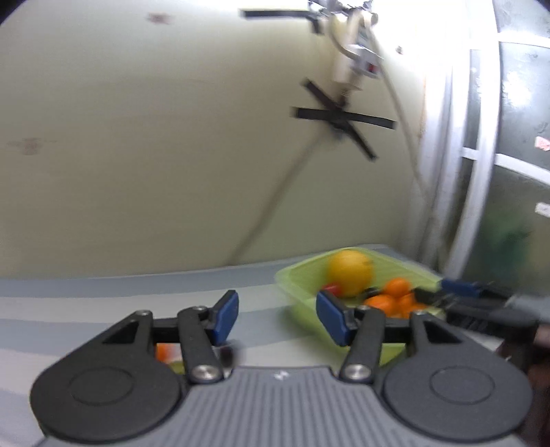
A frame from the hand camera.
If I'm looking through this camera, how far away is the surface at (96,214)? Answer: 307 mm.
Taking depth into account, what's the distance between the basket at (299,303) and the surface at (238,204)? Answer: 201 mm.
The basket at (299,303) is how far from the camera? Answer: 267 mm.
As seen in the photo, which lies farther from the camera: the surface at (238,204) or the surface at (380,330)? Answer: The surface at (238,204).
